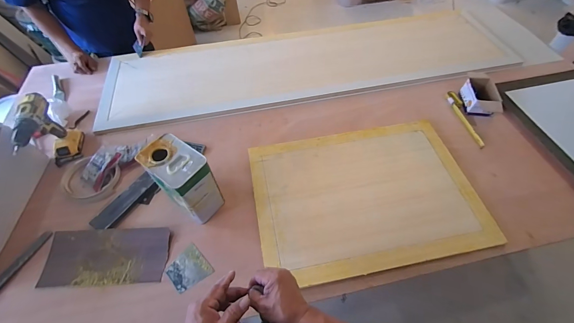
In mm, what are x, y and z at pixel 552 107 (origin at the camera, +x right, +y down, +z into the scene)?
(1254, -256, 1228)

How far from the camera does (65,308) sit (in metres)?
0.650

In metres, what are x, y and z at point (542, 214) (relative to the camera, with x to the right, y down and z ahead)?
(0.776, 0.160, 0.789)

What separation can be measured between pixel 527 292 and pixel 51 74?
255.4 centimetres

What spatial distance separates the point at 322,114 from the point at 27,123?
93.3 centimetres

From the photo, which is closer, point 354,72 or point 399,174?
point 399,174

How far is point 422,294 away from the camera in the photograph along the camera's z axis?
1.425 metres

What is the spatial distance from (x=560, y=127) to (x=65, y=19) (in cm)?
232.8

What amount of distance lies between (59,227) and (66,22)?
0.983 m

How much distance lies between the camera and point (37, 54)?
2.000 m

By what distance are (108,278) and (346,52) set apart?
1.357 metres

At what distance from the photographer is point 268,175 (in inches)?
33.16

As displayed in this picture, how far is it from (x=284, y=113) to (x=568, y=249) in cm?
177.2

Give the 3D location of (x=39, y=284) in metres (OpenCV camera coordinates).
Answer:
(-0.655, 0.324, 0.688)

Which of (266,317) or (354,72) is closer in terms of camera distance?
(266,317)

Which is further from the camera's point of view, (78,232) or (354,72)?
(354,72)

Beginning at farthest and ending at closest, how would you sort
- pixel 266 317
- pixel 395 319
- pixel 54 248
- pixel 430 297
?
pixel 430 297 → pixel 395 319 → pixel 54 248 → pixel 266 317

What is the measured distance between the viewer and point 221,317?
1.326 feet

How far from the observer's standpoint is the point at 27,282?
68.9 cm

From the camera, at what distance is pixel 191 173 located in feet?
2.051

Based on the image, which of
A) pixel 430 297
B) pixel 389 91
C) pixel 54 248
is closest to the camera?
pixel 54 248

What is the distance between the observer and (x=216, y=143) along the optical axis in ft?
3.123

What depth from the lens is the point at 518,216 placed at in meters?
0.795
